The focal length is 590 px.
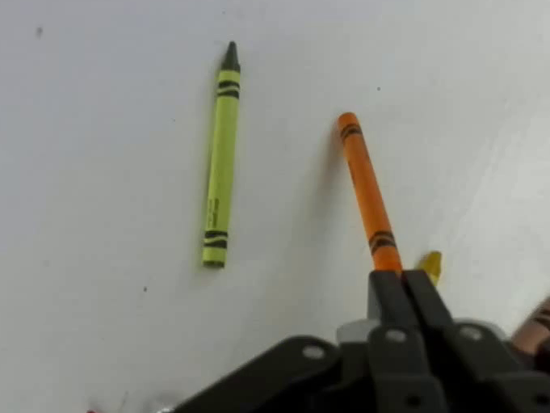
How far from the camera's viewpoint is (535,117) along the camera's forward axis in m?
0.232

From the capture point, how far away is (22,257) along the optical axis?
222mm

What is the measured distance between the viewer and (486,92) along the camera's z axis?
234mm

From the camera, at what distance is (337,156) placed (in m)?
0.229

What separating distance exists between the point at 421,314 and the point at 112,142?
14.5 centimetres

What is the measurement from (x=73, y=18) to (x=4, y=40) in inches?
1.09

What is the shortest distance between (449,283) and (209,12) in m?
0.141

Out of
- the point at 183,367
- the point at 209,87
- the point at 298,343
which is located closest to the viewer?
the point at 298,343

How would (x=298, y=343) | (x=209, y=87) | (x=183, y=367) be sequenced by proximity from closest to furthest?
(x=298, y=343), (x=183, y=367), (x=209, y=87)

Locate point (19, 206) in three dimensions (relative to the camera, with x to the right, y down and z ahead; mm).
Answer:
(-96, 0, 226)

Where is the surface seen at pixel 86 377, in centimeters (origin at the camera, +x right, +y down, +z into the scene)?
(-6.8, 6.2, 21.4)

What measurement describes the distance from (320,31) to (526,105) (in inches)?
3.41

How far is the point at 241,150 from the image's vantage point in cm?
22.9

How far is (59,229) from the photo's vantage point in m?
0.224

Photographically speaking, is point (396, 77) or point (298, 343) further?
point (396, 77)

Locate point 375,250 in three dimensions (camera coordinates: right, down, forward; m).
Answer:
(0.030, 0.013, 0.177)

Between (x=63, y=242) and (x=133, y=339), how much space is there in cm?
4.5

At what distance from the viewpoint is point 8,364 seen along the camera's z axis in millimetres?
215

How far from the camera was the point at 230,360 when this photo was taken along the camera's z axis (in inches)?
8.46

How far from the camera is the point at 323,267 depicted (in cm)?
22.1

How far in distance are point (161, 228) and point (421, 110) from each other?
0.110 m

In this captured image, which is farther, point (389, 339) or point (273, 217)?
point (273, 217)

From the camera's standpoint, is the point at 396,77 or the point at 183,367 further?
the point at 396,77
